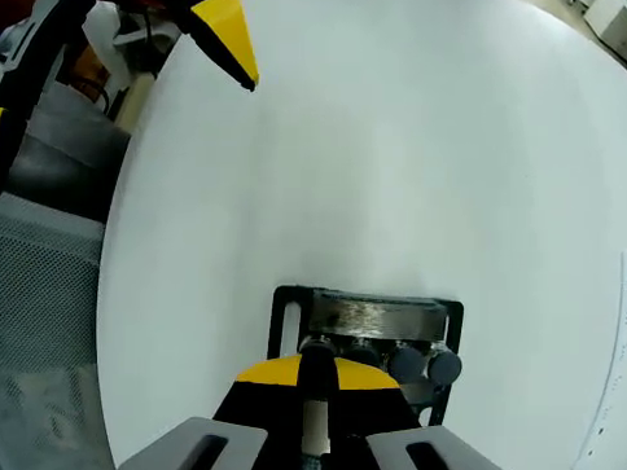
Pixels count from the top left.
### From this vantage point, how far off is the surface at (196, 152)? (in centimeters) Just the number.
21.9

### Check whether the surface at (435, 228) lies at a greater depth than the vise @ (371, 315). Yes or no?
yes

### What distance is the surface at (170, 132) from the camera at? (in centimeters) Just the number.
22.6

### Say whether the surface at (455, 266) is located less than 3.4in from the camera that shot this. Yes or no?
no

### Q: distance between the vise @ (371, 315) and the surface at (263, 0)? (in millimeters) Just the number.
378

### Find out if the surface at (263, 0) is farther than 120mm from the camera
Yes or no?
yes

